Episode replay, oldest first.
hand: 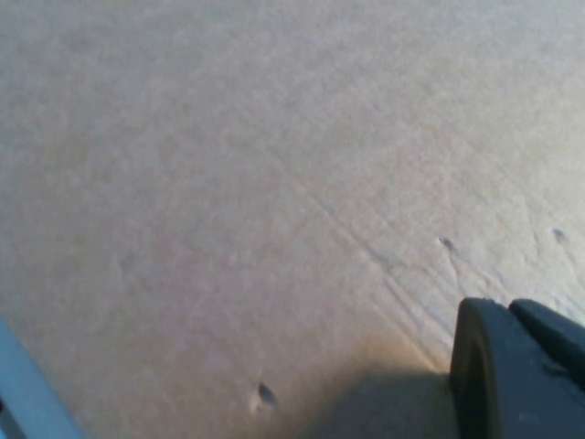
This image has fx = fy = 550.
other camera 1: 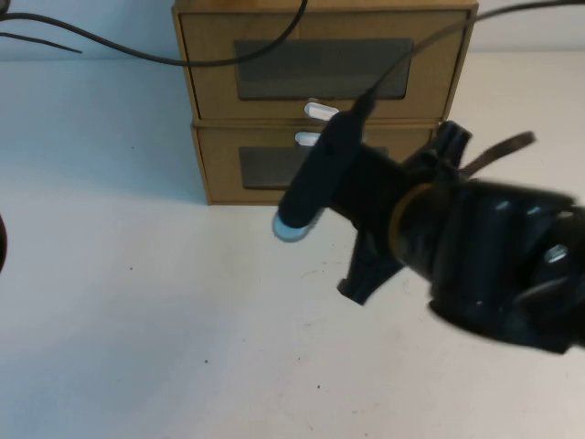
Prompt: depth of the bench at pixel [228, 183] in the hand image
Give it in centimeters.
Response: Looks like 11 centimetres.

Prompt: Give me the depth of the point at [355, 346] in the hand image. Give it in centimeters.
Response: Around 9 centimetres.

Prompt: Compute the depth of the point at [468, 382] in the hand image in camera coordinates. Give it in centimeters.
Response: 10 centimetres or so.

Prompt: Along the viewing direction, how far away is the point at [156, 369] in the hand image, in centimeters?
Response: 8 centimetres, roughly.

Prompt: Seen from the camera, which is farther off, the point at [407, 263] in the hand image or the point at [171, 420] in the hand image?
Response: The point at [407, 263] in the hand image is further away.

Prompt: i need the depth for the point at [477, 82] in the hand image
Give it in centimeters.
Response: 15 centimetres.

